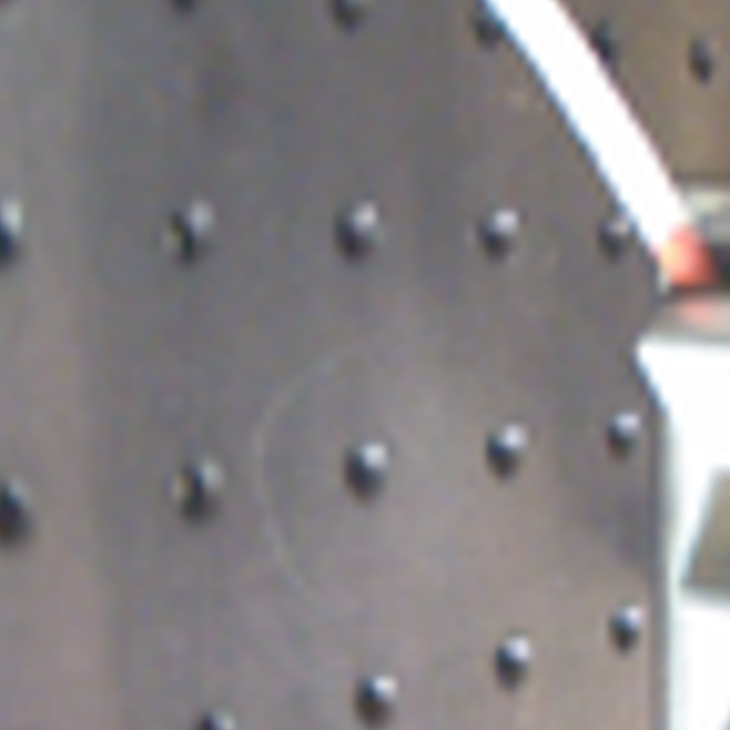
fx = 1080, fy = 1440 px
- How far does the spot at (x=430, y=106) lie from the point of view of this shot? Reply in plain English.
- From the look of it, the spot at (x=430, y=106) is 15.4 cm from the camera.
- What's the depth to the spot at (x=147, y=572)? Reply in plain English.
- In camera coordinates, the spot at (x=147, y=572) has a depth of 13.2 cm.
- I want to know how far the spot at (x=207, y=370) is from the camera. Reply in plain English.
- From where the picture was taken, the spot at (x=207, y=370) is about 13.7 cm away.
